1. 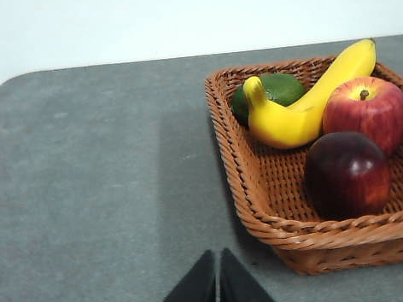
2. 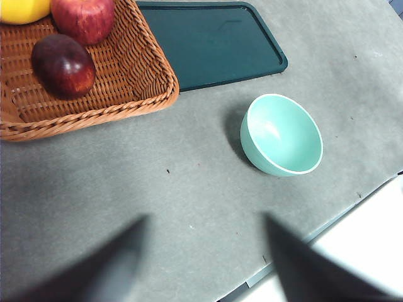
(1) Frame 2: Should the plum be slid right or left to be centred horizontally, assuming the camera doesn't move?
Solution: right
